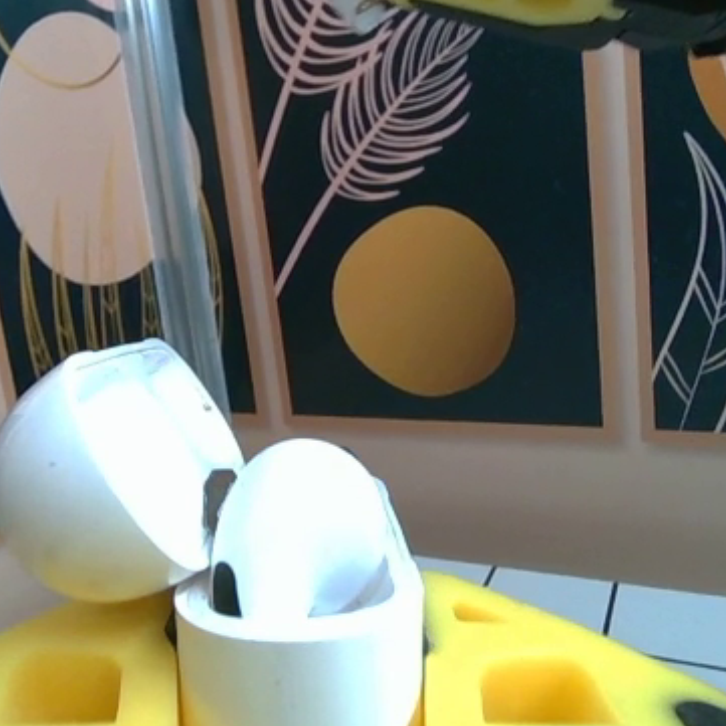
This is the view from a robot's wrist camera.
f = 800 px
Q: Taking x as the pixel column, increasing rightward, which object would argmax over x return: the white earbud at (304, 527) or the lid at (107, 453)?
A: The white earbud
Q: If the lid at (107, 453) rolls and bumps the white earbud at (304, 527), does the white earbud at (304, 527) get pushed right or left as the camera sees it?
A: Right
